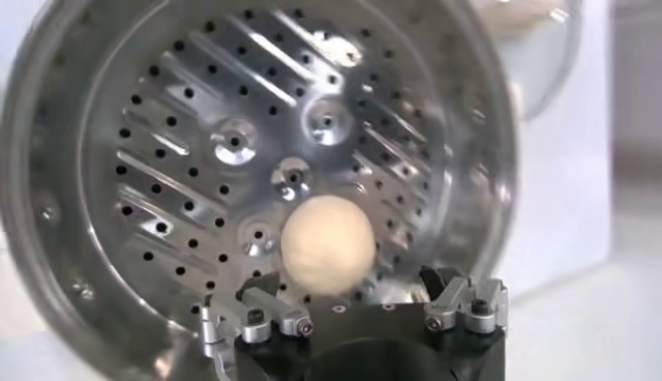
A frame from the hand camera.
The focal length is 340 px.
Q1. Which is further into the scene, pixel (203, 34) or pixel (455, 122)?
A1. That would be pixel (455, 122).

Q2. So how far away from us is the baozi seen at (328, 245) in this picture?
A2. I'd say 23.2 centimeters.

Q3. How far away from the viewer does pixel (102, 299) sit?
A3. Roughly 21.3 centimeters.

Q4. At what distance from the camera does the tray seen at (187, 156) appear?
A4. It's 23.5 centimeters away.

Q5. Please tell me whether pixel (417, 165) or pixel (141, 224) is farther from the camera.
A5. The more distant is pixel (417, 165).

